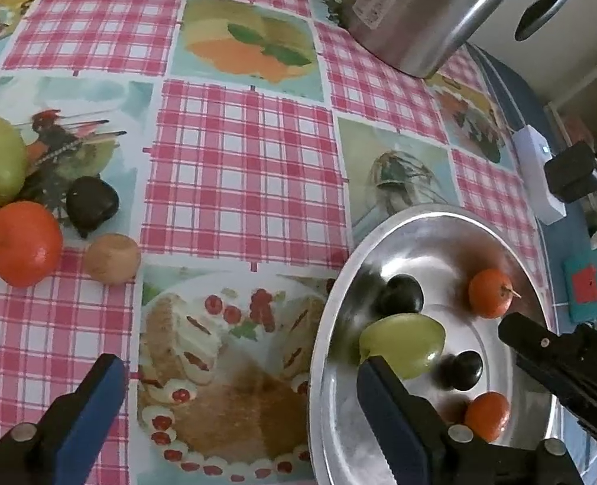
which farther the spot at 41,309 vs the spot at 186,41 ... The spot at 186,41
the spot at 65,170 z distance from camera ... 6.5 in
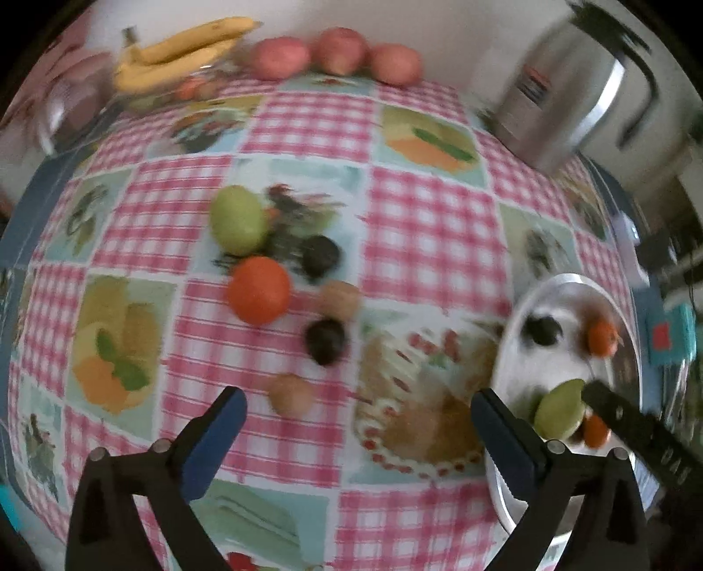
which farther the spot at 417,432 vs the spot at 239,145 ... The spot at 239,145
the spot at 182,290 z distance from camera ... 6.3 in
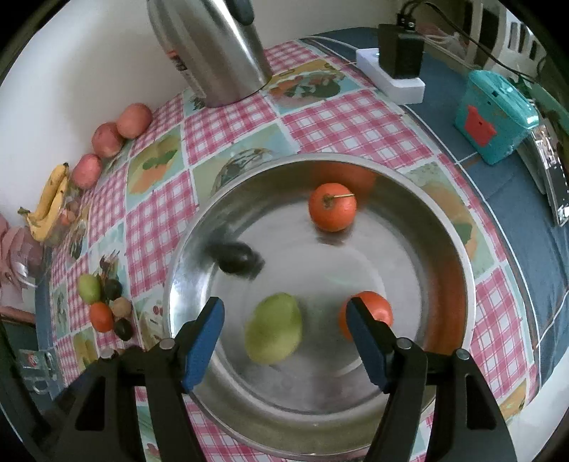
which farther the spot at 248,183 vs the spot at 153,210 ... The spot at 153,210
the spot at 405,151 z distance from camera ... 6.8 in
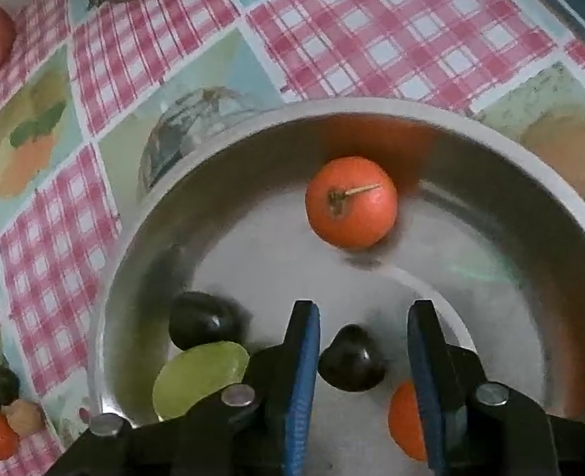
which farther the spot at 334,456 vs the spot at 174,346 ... The spot at 174,346
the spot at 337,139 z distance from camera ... 6.7 in
